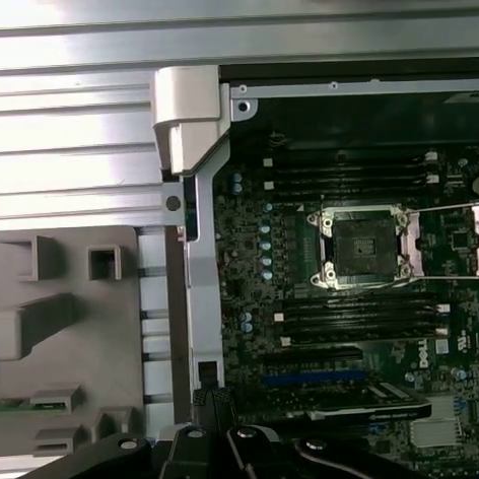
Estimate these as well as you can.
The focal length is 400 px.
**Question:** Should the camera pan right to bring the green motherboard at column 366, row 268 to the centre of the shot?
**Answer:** yes

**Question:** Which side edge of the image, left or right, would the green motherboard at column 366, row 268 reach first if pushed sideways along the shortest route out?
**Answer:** right

